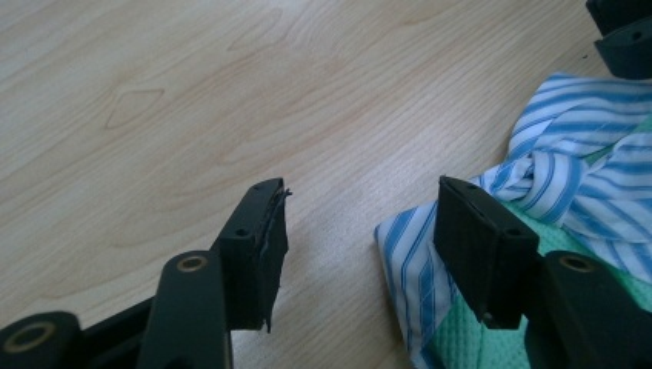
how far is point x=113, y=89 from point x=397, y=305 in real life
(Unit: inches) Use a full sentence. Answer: The 3D distance between point x=397, y=305 and point x=113, y=89 comes to 6.2 inches.
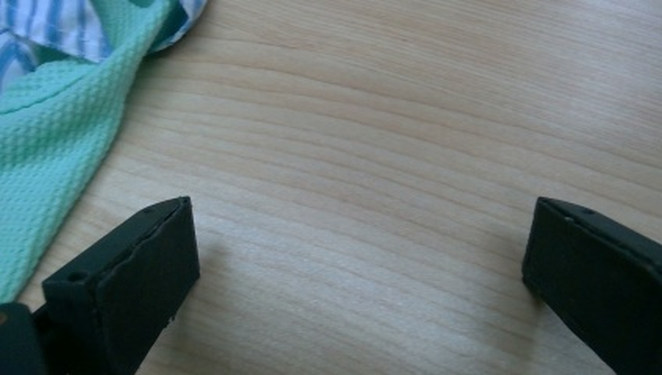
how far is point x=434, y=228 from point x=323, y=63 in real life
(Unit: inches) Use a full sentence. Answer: The 3D distance between point x=323, y=63 and point x=434, y=228 comes to 3.0 inches.
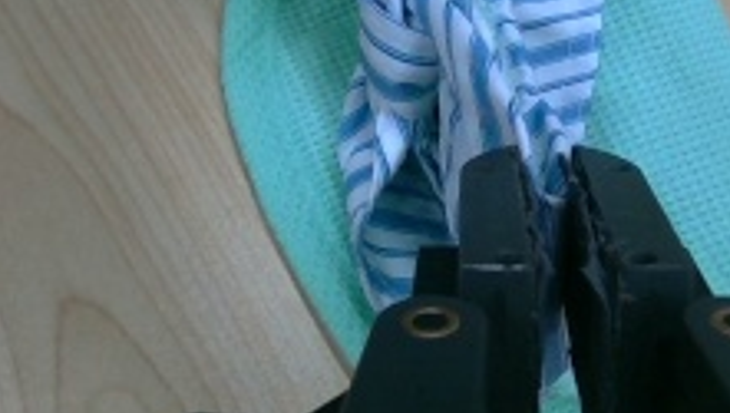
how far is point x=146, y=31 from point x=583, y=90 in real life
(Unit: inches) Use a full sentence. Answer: The 3D distance between point x=583, y=90 and point x=146, y=31 comes to 4.1 inches.
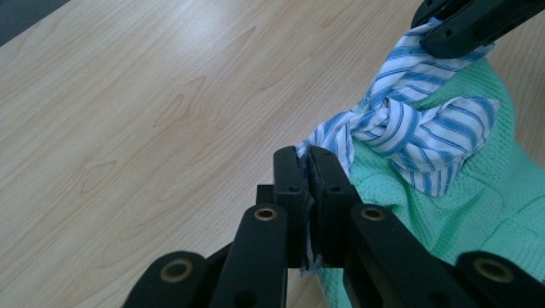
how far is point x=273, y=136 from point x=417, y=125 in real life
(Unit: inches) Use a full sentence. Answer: The 3D distance between point x=417, y=125 and point x=273, y=136 comes to 4.2 inches.
